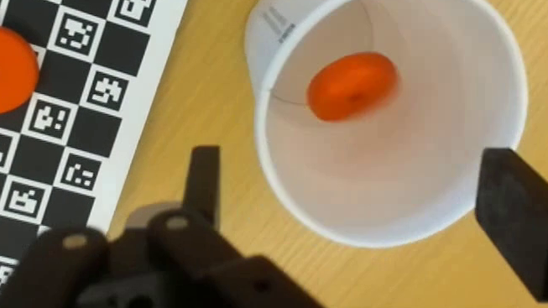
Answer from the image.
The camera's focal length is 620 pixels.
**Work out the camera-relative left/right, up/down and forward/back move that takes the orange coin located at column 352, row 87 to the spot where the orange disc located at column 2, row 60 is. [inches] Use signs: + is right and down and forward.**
(-5.8, -0.4, -0.9)

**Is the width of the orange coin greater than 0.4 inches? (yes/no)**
yes

